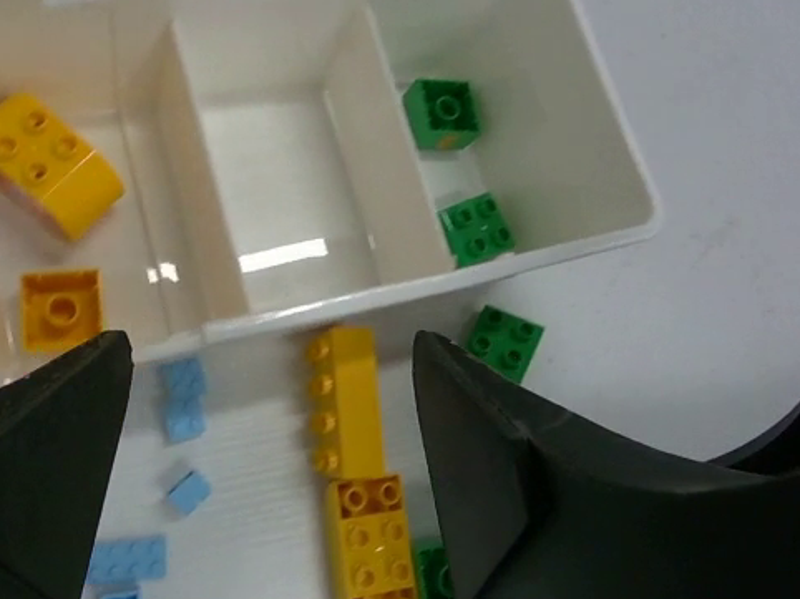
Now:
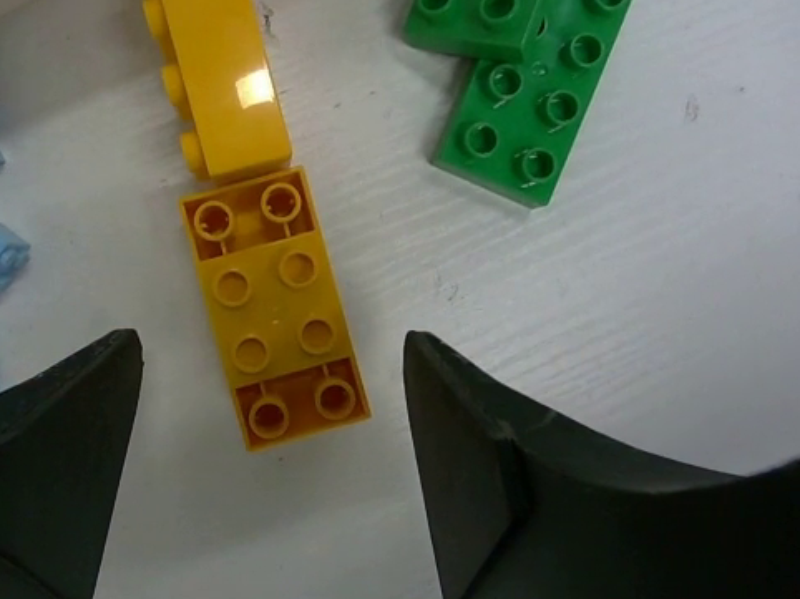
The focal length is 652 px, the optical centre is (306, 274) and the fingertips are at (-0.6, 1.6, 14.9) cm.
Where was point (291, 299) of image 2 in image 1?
[390, 549]
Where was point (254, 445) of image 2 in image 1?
out of view
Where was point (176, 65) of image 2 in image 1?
[334, 413]
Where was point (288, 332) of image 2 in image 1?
[387, 568]
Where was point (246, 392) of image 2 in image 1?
out of view
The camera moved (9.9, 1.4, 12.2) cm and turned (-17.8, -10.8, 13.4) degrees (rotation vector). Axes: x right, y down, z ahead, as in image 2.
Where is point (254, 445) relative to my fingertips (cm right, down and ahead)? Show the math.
Match in image 1: out of view, so can't triangulate
Estimated depth ≈ 15.6 cm
Right of the camera = (x - centre x) × depth / focal length = (254 - 306) × 15.6 / 652 = -1.2 cm
Down from the camera = (y - centre y) × depth / focal length = (445 - 274) × 15.6 / 652 = 4.1 cm
From the fingertips = (right, down, depth) - fingertips = (-1.2, 4.1, 15.6) - (-0.6, 1.6, 14.9) = (-0.6, 2.5, 0.7) cm
Would the fingertips close on that exact spot? no
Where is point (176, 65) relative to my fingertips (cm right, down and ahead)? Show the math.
Match in image 1: (334, 413)
Lens distortion: small
With the camera's turn undone = (334, 413) rotated by (17.8, 10.8, -13.4) degrees = (466, 185)
Parallax in x = 466 - 176 = 290 px
Pixels from centre = 466 - 306 = 160 px
Depth = (focal length × move right - pixels from centre × move ahead) / parallax = (652 × 9.9 - 160 × 12.2) / 290 = (6454.8 - 1952) / 290 = 4502.8 / 290 = 15.5 cm
Right of the camera = (x - centre x) × depth / focal length = (176 - 306) × 15.5 / 652 = -3.1 cm
Down from the camera = (y - centre y) × depth / focal length = (65 - 274) × 15.5 / 652 = -5.0 cm
From the fingertips = (right, down, depth) - fingertips = (-3.1, -5.0, 15.5) - (-0.6, 1.6, 14.9) = (-2.5, -6.6, 0.6) cm
Would the fingertips close on that exact spot? no
